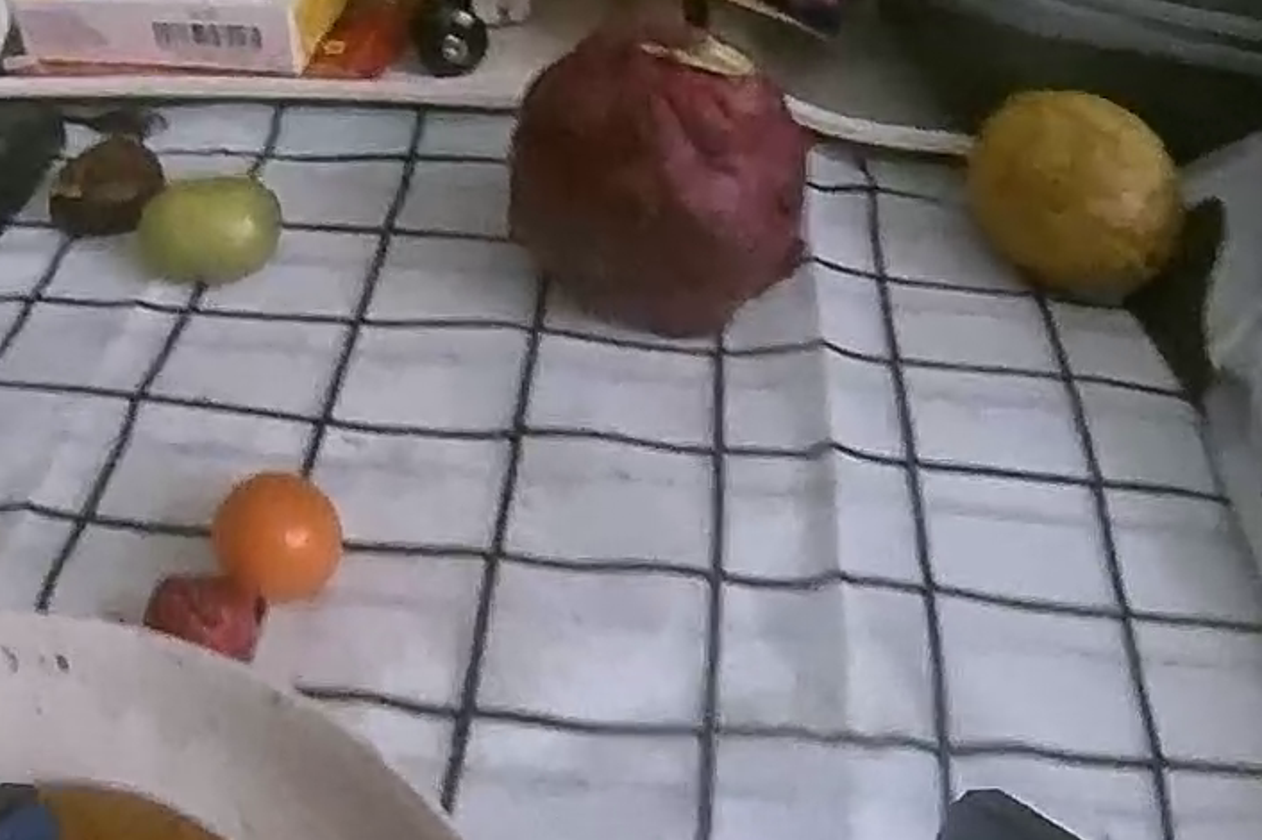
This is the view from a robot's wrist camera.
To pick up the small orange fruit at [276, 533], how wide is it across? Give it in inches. Something like 1.1 inches.
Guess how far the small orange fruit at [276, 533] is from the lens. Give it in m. The camera is 0.266 meters from the small orange fruit at [276, 533].
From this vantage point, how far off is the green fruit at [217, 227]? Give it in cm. About 34.5 centimeters.
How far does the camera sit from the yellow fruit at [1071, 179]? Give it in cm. Its depth is about 32.9 centimeters.
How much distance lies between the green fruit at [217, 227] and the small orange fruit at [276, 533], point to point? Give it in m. Somewhere around 0.115 meters.
